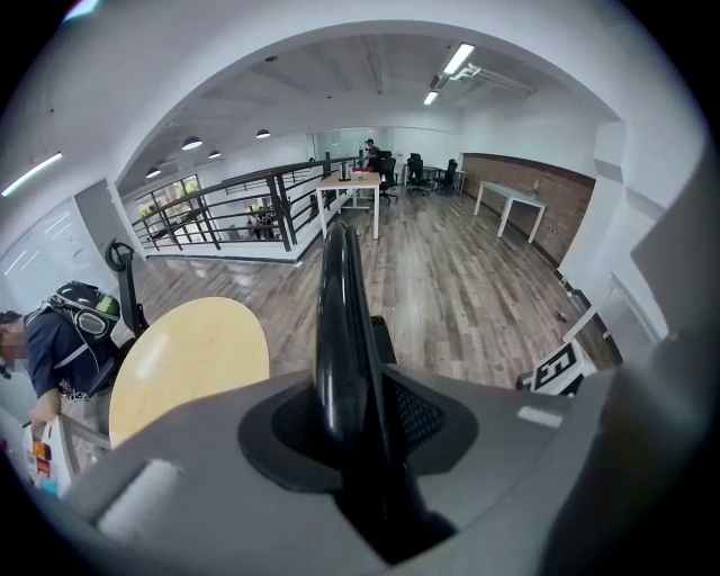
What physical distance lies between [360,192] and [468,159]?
3.951 metres

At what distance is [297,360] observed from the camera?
1026mm

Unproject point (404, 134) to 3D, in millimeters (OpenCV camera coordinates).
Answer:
(1646, -4979, 4431)

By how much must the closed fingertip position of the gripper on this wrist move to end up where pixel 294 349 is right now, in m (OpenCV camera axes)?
(-0.427, 0.400, 0.979)

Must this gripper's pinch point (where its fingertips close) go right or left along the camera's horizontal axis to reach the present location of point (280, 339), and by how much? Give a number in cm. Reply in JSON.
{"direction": "left", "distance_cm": 55.0}

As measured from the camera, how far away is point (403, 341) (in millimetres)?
1105

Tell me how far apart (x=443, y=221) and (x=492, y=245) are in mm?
992

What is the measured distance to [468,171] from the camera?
4.302 m

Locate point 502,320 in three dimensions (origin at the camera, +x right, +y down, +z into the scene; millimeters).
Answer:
(1245, 308, 1151)

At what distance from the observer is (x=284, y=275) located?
172.8 centimetres

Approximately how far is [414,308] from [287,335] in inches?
39.54

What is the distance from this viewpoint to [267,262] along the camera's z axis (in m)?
1.938

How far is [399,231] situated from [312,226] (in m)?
1.325

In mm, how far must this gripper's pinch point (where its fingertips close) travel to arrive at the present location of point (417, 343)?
1118

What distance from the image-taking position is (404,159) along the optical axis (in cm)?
501.9

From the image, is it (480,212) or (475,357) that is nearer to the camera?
(475,357)

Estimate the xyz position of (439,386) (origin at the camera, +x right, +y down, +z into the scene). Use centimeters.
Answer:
(4.0, 4.8, 6.8)

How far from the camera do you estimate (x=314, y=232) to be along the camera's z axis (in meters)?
2.316

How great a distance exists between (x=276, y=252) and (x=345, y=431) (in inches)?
83.69

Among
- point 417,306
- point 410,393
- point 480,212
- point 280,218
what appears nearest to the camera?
point 410,393

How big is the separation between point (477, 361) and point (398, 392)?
1.262 m

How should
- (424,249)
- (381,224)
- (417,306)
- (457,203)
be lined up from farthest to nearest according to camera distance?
1. (457,203)
2. (381,224)
3. (424,249)
4. (417,306)

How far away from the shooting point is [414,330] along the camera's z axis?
3.833 ft

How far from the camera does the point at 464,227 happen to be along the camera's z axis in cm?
257.2

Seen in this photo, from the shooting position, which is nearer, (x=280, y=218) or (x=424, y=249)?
(x=280, y=218)

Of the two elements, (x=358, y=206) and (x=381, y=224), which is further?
(x=358, y=206)

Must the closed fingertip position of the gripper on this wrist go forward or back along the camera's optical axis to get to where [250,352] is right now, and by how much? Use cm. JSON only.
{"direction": "forward", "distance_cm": 21.9}
